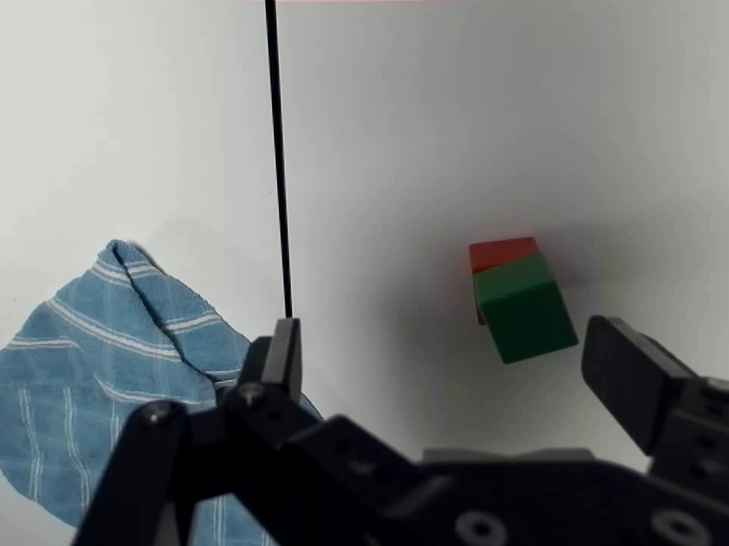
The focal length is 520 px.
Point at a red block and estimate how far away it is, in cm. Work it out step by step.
Location: (503, 251)
Edges: (470, 260), (534, 238)
Apparent size = √((534 - 470)² + (260 - 238)²) = 68 px
Actual size ≈ 5.4 cm
Depth = focal length · actual size / apparent size = 520 · 5.4 / 68 = 41.3 cm
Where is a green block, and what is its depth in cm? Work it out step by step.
Location: (528, 319)
Edges: (506, 263), (540, 354)
Apparent size = √((540 - 506)² + (354 - 263)²) = 97 px
Actual size ≈ 6.5 cm
Depth = focal length · actual size / apparent size = 520 · 6.5 / 97 = 34.8 cm
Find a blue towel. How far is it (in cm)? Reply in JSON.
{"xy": [86, 333], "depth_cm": 46.7}
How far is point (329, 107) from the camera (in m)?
0.397
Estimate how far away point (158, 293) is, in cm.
46.3
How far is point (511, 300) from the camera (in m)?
0.326
